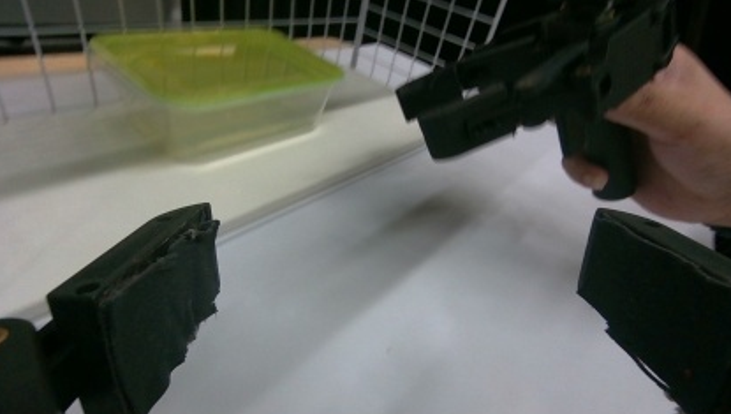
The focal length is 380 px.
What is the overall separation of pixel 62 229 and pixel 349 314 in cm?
14.9

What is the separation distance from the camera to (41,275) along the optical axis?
0.542 feet

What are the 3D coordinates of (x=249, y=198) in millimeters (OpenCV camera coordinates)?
(-72, -5, 238)

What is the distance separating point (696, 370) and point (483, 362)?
143mm

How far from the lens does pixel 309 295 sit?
0.208 metres

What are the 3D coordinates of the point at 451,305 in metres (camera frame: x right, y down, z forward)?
(0.051, 0.058, 0.225)

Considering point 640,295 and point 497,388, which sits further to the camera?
point 497,388

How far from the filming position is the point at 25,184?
0.669 ft

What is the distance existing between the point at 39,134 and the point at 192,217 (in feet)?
0.777

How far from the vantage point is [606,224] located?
8.3 centimetres

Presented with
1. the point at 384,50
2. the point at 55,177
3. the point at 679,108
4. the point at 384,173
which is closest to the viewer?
the point at 679,108

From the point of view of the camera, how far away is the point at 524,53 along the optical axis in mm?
226

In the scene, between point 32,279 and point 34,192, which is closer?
point 32,279

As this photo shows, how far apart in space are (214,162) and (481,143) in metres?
0.177

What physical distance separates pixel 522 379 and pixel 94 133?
0.302 metres

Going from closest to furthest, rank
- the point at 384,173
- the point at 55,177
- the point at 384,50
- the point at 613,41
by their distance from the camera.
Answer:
the point at 613,41, the point at 55,177, the point at 384,173, the point at 384,50

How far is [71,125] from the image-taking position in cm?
25.3

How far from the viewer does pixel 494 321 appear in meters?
0.222

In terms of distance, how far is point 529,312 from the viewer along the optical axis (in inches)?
9.19

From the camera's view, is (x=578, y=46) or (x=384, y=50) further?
(x=384, y=50)

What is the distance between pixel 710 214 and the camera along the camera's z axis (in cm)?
21.6

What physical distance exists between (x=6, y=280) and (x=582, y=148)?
0.294 m

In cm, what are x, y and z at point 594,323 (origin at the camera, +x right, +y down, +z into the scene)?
(14.3, 7.3, 23.9)
